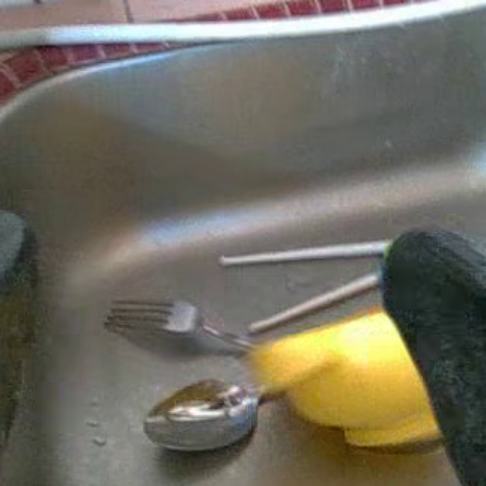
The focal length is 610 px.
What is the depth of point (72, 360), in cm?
34.4
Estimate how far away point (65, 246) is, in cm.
37.0
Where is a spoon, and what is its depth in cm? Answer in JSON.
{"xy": [211, 413], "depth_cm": 31.6}
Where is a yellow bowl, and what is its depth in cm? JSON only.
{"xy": [348, 375], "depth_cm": 27.9}
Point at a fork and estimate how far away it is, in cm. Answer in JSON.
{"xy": [173, 318], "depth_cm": 37.6}
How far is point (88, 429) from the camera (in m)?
0.317
